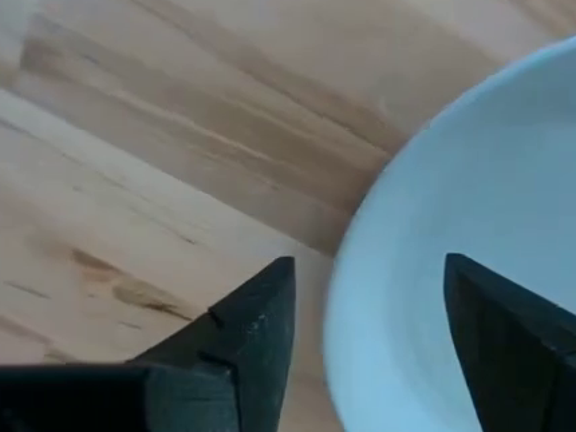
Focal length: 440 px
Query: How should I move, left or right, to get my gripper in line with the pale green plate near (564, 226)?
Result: right
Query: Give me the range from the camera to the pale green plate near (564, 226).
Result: It's roughly 15.6cm from the lens.
